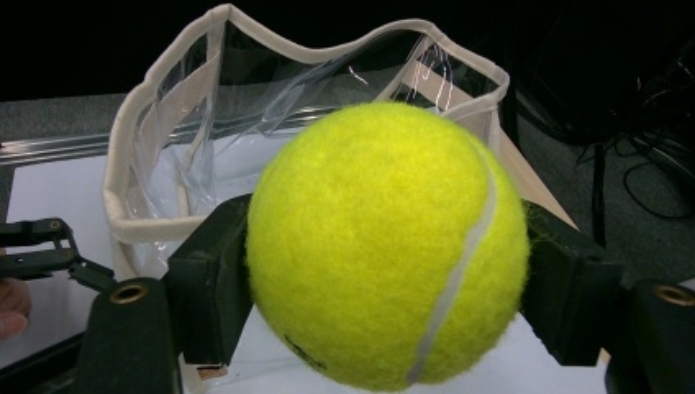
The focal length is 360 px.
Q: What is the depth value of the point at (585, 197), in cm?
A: around 130.5 cm
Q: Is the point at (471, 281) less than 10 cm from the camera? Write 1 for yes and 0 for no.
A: 1
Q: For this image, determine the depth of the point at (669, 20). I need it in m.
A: around 1.080 m
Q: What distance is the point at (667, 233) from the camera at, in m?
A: around 1.240 m
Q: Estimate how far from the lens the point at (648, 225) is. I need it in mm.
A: around 1254 mm
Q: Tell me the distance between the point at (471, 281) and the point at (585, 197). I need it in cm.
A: around 152.6 cm
